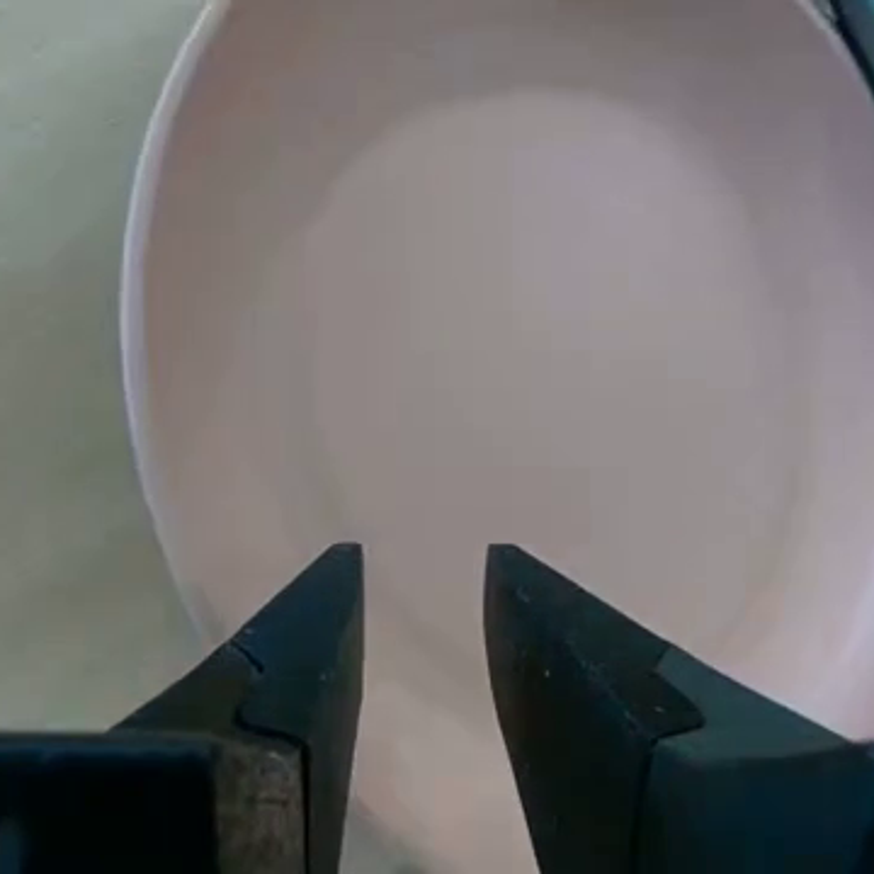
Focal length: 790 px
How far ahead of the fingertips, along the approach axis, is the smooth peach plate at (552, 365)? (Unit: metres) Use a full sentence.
The gripper's remaining advance to be level with the smooth peach plate at (552, 365) is 0.089m.

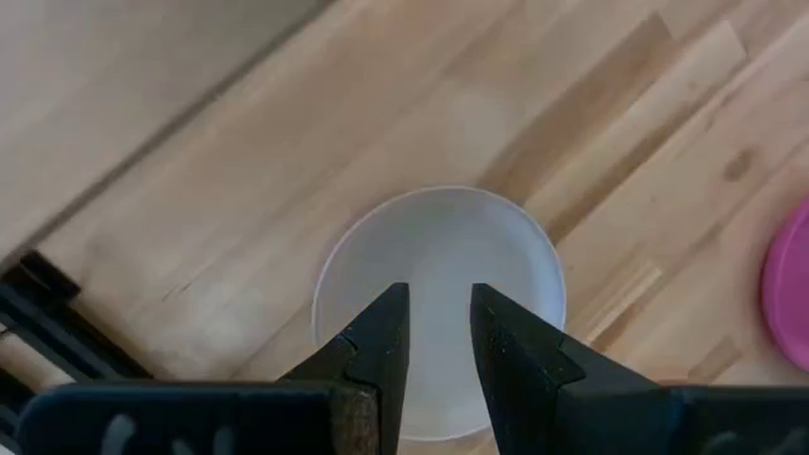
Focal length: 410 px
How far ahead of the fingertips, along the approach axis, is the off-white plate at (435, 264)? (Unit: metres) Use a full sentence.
The gripper's remaining advance to be level with the off-white plate at (435, 264) is 0.180m.

